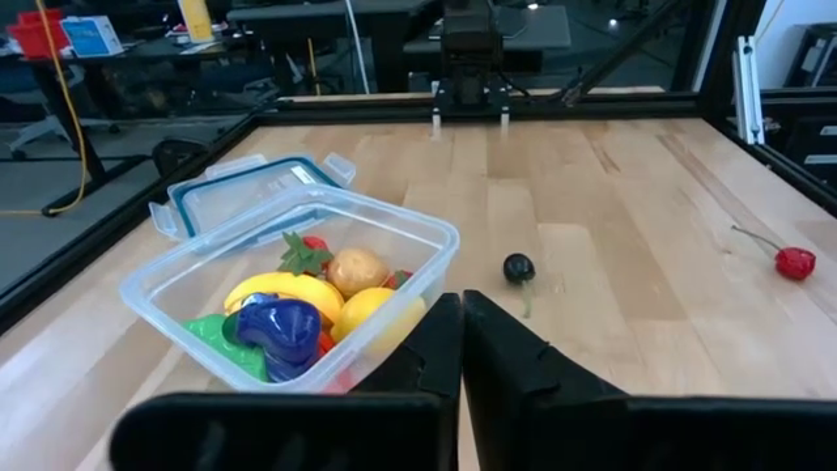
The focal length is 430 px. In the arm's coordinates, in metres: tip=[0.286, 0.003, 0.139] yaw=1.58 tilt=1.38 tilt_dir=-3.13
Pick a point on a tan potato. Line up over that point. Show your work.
Tan potato: at (358, 272)
Going straight down, the gripper lands: below the picture
Gap right in the picture ≈ -0.061 m
Gap up in the picture ≈ 0.174 m
Picture right, in the arm's axes = (cos(yaw), sin(yaw)) = (cos(1.58), sin(1.58)) = (-0.009, 1.000)
Picture up, in the arm's axes = (-sin(yaw), cos(yaw)) = (-1.000, -0.009)
Move = gap right · picture right + gap up · picture up = -0.061 · (-0.009, 1.000) + 0.174 · (-1.000, -0.009) = (-0.173, -0.063) m
Goal = tip + move = (0.286, 0.003) + (-0.173, -0.063) = (0.113, -0.060) m
Distance to move = √((-0.173)² + (-0.063)²) = 0.184 m
Already lined up (within 0.02 m)? 0.184 ≥ 0.02, so no
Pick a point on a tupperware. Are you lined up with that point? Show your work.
Tupperware: at (185, 301)
Going straight down, the gripper lands: below the picture
Gap right in the picture ≈ -0.211 m
Gap up in the picture ≈ 0.187 m
Picture right, in the arm's axes = (cos(yaw), sin(yaw)) = (cos(1.58), sin(1.58)) = (-0.009, 1.000)
Picture up, in the arm's axes = (-sin(yaw), cos(yaw)) = (-1.000, -0.009)
Move = gap right · picture right + gap up · picture up = -0.211 · (-0.009, 1.000) + 0.187 · (-1.000, -0.009) = (-0.185, -0.213) m
Goal = tip + move = (0.286, 0.003) + (-0.185, -0.213) = (0.101, -0.210) m
Distance to move = √((-0.185)² + (-0.213)²) = 0.282 m
Lined up (within 0.02 m)? 0.282 ≥ 0.02, so no
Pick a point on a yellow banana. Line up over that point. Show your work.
Yellow banana: at (306, 288)
Going straight down, the gripper lands: below the picture
Gap right in the picture ≈ -0.099 m
Gap up in the picture ≈ 0.161 m
Picture right, in the arm's axes = (cos(yaw), sin(yaw)) = (cos(1.58), sin(1.58)) = (-0.009, 1.000)
Picture up, in the arm's axes = (-sin(yaw), cos(yaw)) = (-1.000, -0.009)
Move = gap right · picture right + gap up · picture up = -0.099 · (-0.009, 1.000) + 0.161 · (-1.000, -0.009) = (-0.160, -0.100) m
Goal = tip + move = (0.286, 0.003) + (-0.160, -0.100) = (0.126, -0.097) m
Distance to move = √((-0.160)² + (-0.100)²) = 0.189 m
Already lined up (within 0.02 m)? 0.189 ≥ 0.02, so no
